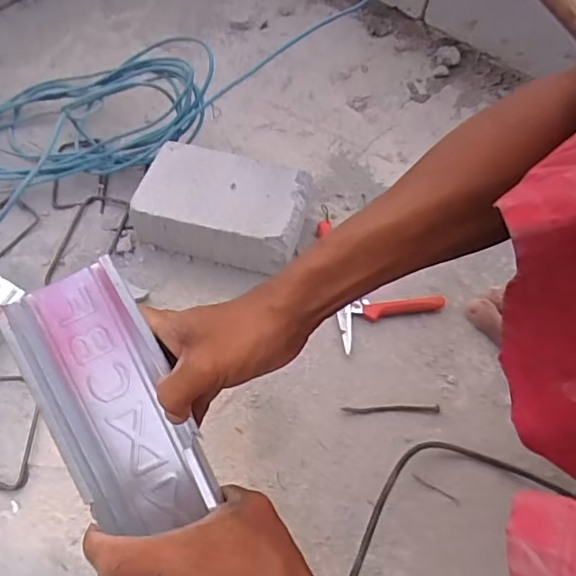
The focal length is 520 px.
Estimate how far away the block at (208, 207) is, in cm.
64.4
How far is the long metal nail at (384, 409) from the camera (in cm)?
53.7
